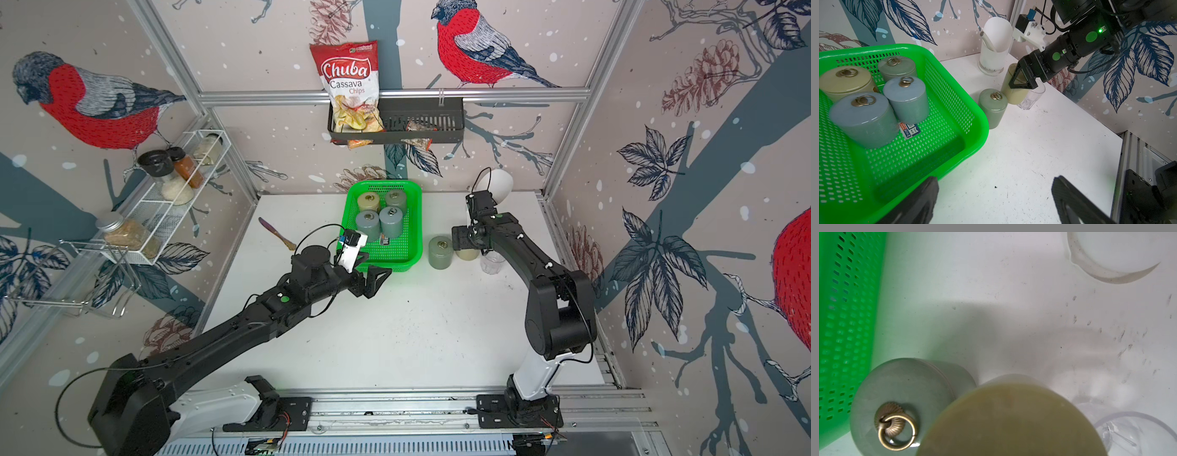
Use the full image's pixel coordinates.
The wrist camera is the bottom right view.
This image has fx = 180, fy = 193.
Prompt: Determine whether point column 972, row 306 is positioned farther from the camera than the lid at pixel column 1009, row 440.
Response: Yes.

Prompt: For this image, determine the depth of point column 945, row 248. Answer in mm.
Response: Relative to the camera, point column 945, row 248 sits at a depth of 242 millimeters.

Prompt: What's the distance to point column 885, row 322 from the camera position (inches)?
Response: Looking through the camera, point column 885, row 322 is about 9.2 inches away.

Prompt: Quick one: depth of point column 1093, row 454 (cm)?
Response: Point column 1093, row 454 sits 5.9 centimeters from the camera.

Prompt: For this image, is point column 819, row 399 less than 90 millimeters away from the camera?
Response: No.

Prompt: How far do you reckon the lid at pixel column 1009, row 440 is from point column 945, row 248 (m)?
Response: The estimated distance from point column 945, row 248 to the lid at pixel column 1009, row 440 is 0.244 meters.

